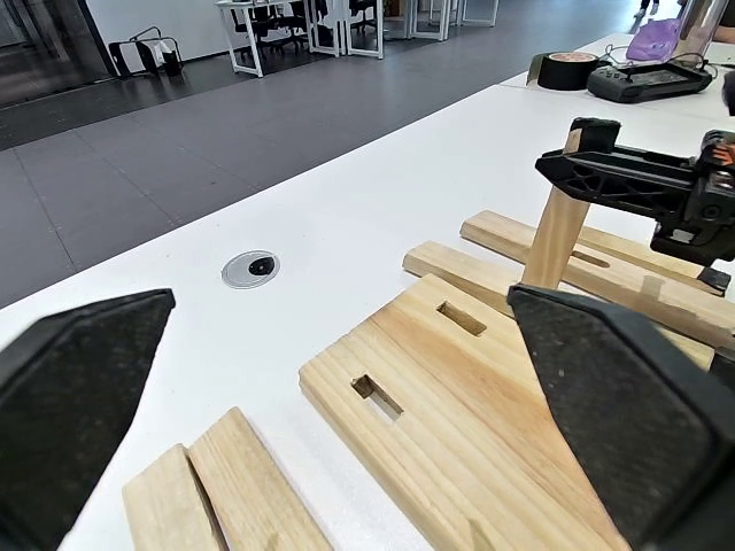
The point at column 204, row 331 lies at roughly 313 millimeters from the camera.
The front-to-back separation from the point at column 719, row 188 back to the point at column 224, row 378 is 102 millimeters.
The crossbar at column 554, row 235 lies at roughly 257 millimeters from the camera.
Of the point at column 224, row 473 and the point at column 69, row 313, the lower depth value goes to the point at column 69, row 313.
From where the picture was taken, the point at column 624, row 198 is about 203 millimeters away.
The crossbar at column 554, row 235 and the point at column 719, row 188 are 94 millimeters apart.
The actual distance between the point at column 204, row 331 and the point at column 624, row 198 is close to 328 millimeters.
